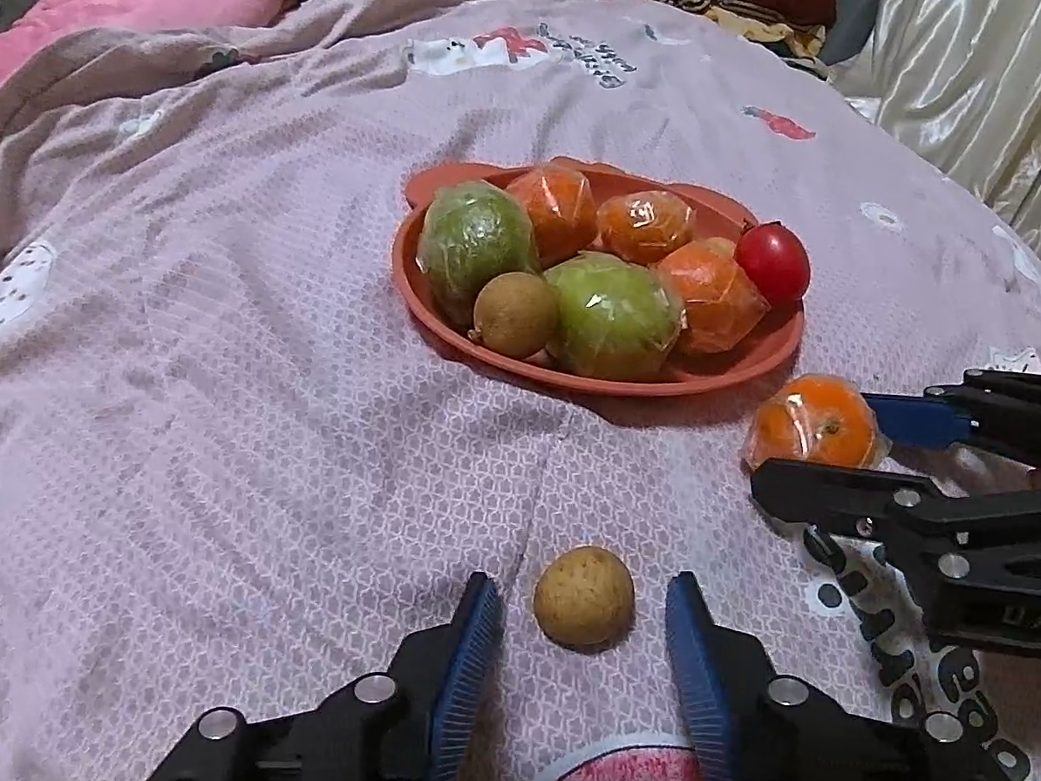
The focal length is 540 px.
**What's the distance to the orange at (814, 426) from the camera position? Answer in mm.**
Approx. 147 mm.

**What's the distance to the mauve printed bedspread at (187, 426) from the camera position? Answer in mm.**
Approx. 130 mm.

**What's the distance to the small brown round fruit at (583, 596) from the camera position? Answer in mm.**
Approx. 121 mm.

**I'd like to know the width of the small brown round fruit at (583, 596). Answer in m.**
Approx. 0.025 m.

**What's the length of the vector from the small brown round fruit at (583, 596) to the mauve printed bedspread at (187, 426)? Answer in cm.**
Approx. 12.6 cm.

